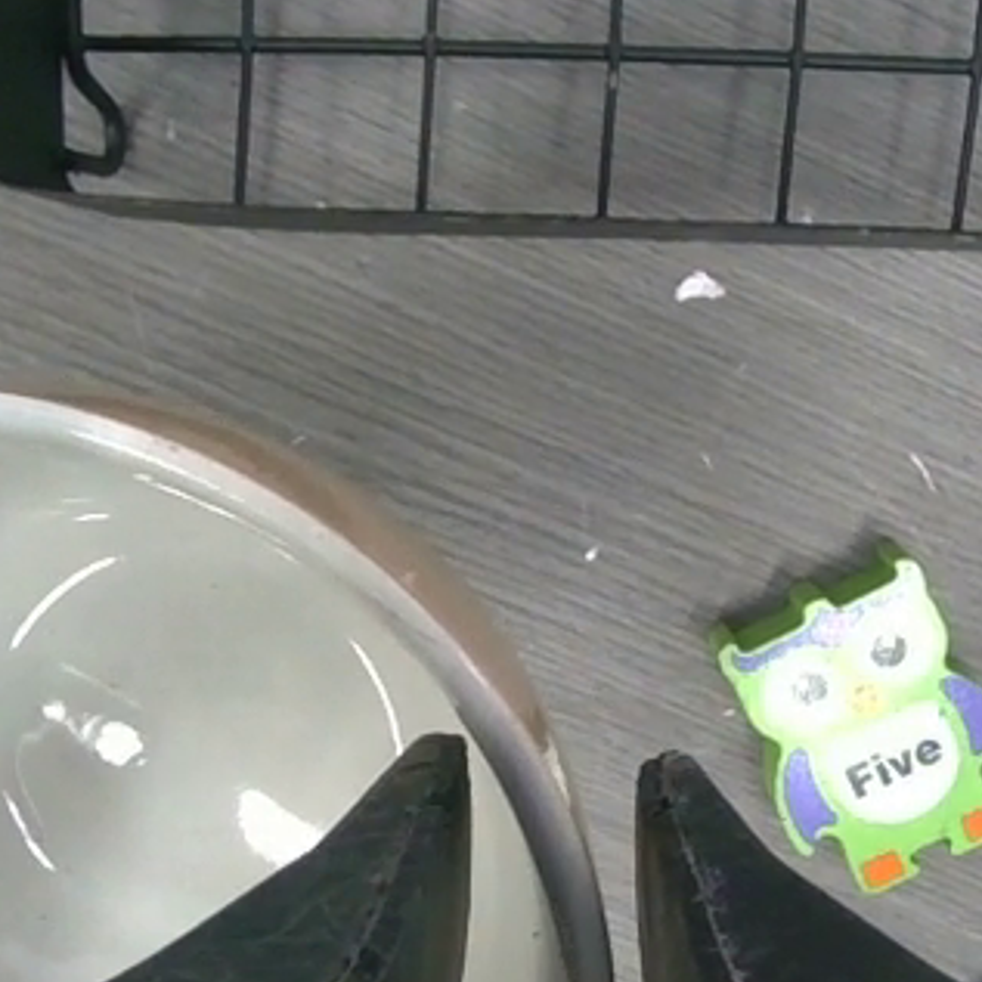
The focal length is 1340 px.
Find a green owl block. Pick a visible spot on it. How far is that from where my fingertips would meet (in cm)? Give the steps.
Where the fingertips would meet: at (548, 781), depth ≈ 14.9 cm
Green owl block: at (878, 726), depth ≈ 29.7 cm
Forward = object depth - fingertip depth = 29.7 - 14.9 = 14.8 cm
Right of the fingertips ≈ 7.0 cm
Down from the fingertips ≈ 0.6 cm
Straight-line distance = √(forward² + right² + down²) = √(14.8² + 7.0² + 0.6²) = 16.4 cm
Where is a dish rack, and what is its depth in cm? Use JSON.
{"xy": [221, 72], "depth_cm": 27.9}
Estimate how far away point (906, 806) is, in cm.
30.1
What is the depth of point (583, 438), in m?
0.30
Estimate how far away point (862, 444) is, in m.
0.30
